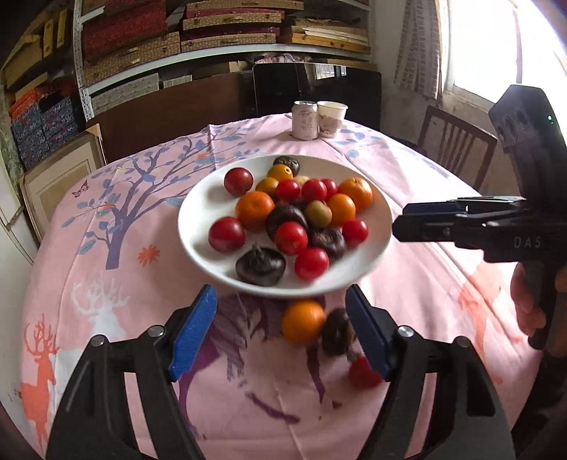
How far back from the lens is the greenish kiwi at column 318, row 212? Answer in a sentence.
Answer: The picture puts the greenish kiwi at column 318, row 212 at a depth of 22 centimetres.
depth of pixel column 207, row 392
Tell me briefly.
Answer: The camera depth at pixel column 207, row 392 is 13 centimetres.
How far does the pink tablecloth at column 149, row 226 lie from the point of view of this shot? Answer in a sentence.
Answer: Judging by eye, the pink tablecloth at column 149, row 226 is 27 centimetres from the camera.
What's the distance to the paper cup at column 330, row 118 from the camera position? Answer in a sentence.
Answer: From where the picture was taken, the paper cup at column 330, row 118 is about 45 centimetres away.
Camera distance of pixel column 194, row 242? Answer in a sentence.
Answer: Pixel column 194, row 242 has a depth from the camera of 21 centimetres.
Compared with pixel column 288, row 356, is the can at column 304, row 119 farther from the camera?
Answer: Yes.
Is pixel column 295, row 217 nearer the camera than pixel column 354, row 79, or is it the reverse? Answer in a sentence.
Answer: Of pixel column 295, row 217 and pixel column 354, row 79, the one in front from the camera's view is pixel column 295, row 217.
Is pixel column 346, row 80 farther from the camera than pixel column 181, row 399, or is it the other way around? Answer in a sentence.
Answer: Given pixel column 346, row 80 and pixel column 181, row 399, the farther one from the lens is pixel column 346, row 80.
